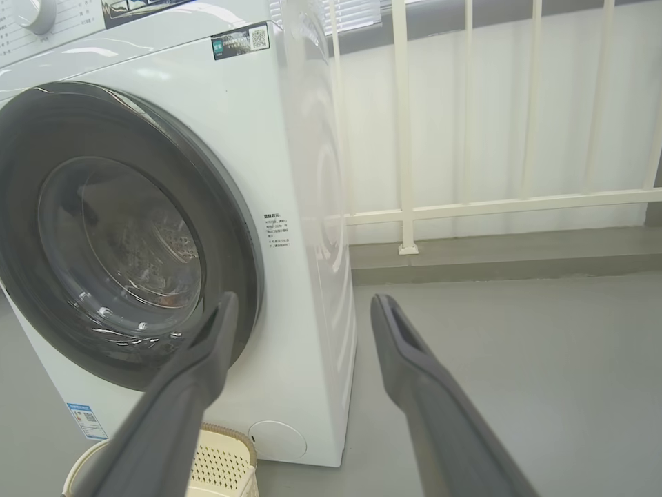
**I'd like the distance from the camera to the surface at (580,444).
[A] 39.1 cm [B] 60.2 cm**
B

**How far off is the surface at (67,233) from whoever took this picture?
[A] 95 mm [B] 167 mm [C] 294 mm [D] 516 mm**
D

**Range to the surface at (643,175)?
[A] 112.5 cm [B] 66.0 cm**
A

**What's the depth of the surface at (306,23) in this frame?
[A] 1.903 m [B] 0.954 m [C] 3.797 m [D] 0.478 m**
D

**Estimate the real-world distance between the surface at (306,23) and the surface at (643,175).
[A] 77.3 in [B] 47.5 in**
B

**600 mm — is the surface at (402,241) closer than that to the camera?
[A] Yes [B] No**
B

